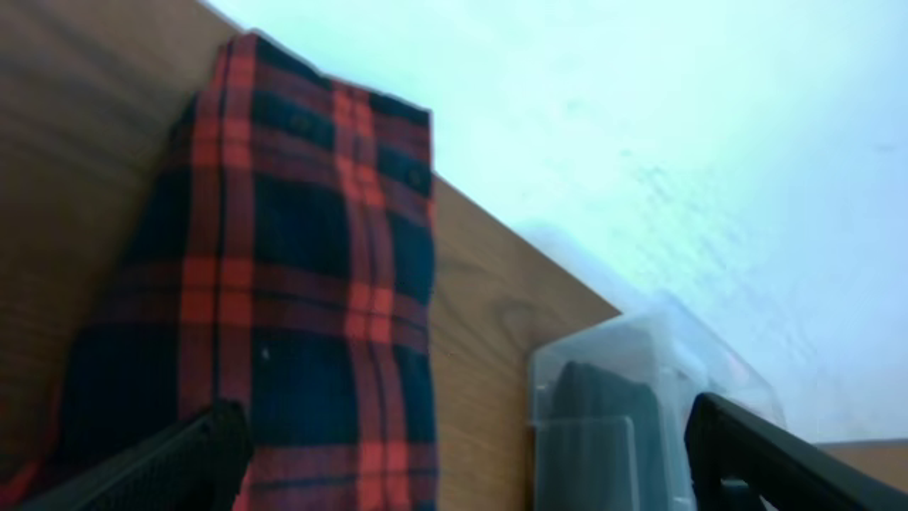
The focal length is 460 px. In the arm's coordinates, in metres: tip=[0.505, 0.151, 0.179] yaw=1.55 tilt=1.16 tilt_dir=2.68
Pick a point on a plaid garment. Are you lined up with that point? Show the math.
Plaid garment: pixel (263, 311)
Spot straight below the gripper: (169, 469)
Gap right in the image ≈ 0.002 m
Gap up in the image ≈ 0.060 m
Image right, in the arm's axes = (cos(yaw), sin(yaw)) = (cos(1.55), sin(1.55)) = (0.021, 1.000)
Image up, in the arm's axes = (-sin(yaw), cos(yaw)) = (-1.000, 0.021)
Move = gap right * image right + gap up * image up = 0.002 * (0.021, 1.000) + 0.060 * (-1.000, 0.021) = (-0.060, 0.003) m
Goal = tip + move = (0.505, 0.151) + (-0.060, 0.003) = (0.445, 0.154) m
Length of the move = sqrt((-0.060)^2 + 0.003^2) = 0.060 m
Lined up (within 0.02 m)? 0.060 >= 0.02, so no
